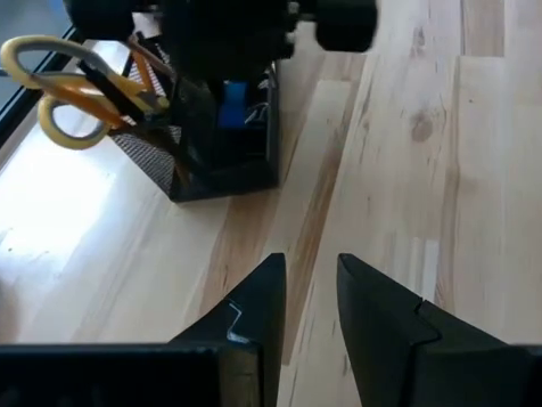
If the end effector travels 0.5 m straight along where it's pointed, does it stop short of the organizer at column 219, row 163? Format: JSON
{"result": false}
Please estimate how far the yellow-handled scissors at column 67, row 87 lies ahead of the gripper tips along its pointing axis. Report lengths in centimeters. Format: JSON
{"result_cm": 13.2}
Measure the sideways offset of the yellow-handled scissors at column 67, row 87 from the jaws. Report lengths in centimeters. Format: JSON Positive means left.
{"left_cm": 13.9}
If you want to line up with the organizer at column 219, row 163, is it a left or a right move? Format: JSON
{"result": "left"}
